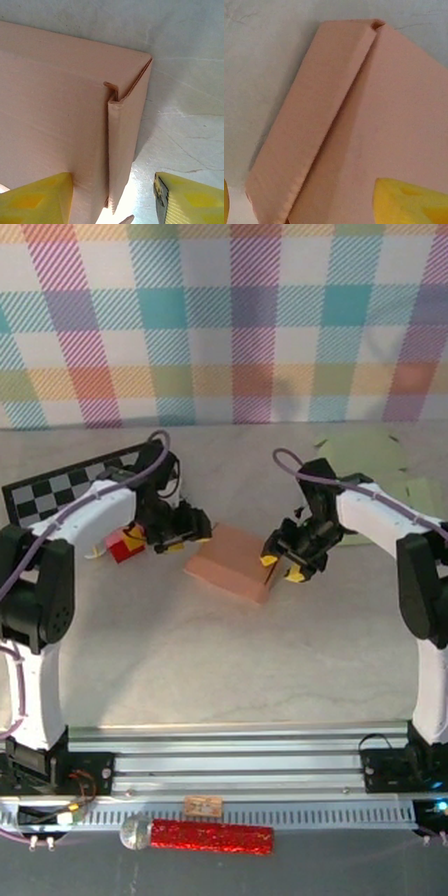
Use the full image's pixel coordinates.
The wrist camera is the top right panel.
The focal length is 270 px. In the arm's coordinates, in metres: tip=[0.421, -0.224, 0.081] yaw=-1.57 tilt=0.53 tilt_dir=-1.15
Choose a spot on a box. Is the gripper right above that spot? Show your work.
Box: pixel (405, 132)
Where the gripper would land: (247, 134)
Error right in the picture ≈ 0.054 m
Error up in the picture ≈ 0.011 m
Picture right, in the arm's axes = (cos(yaw), sin(yaw)) = (cos(-1.57), sin(-1.57)) = (0.001, -1.000)
Picture up, in the arm's axes = (-sin(yaw), cos(yaw)) = (1.000, 0.001)
Move = error right × picture right + error up × picture up = 0.054 × (0.001, -1.000) + 0.011 × (1.000, 0.001) = (0.011, -0.054) m
Goal = tip + move = (0.421, -0.224) + (0.011, -0.054) = (0.432, -0.278) m
Length of the move = √(0.011² + (-0.054)²) = 0.055 m
Lined up (within 0.02 m)? 0.055 ≥ 0.02, so no
